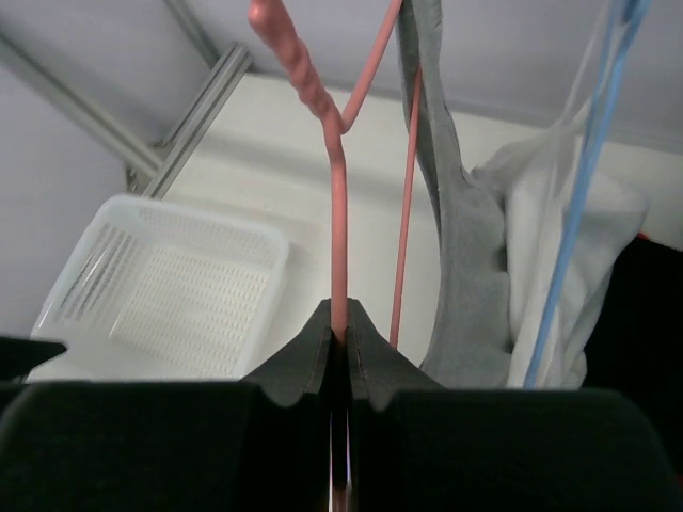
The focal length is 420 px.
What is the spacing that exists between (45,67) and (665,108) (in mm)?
809

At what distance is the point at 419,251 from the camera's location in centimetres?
59.8

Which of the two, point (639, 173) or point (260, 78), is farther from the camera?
point (260, 78)

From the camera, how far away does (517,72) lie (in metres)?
0.589

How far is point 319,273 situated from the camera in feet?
2.056

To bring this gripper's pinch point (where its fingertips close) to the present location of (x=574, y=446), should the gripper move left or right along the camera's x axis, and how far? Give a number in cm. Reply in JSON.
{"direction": "right", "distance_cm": 1.9}

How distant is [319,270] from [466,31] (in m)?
0.393

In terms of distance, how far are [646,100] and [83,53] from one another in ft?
2.727

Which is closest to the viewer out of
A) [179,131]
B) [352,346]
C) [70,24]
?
[352,346]

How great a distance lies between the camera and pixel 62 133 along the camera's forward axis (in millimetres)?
648

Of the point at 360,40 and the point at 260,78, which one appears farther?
the point at 260,78

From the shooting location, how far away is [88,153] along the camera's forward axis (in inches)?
27.28

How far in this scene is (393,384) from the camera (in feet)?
0.253

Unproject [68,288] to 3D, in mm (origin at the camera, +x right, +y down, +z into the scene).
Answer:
(-414, 41, 624)

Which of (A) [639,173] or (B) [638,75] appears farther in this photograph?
(A) [639,173]

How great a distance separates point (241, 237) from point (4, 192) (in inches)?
14.32

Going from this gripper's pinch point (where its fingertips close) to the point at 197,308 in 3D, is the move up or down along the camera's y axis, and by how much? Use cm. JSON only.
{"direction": "down", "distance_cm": 5.7}

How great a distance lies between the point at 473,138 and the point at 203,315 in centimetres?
50.3

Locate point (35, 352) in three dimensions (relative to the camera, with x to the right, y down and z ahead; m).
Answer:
(-0.315, 0.094, 0.423)

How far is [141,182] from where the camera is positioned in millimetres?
727

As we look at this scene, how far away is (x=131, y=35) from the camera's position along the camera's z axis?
720 millimetres

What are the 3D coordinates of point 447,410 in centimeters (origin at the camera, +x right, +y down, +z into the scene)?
(0.8, 1.2, 3.2)

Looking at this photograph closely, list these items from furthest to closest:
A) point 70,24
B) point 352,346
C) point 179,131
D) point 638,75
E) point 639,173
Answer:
1. point 179,131
2. point 70,24
3. point 639,173
4. point 638,75
5. point 352,346

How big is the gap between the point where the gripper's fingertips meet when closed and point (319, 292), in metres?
0.467

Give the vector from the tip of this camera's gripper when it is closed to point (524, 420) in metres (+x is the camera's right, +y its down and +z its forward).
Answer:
(0.015, -0.005, -0.118)

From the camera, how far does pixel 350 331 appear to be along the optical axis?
112mm
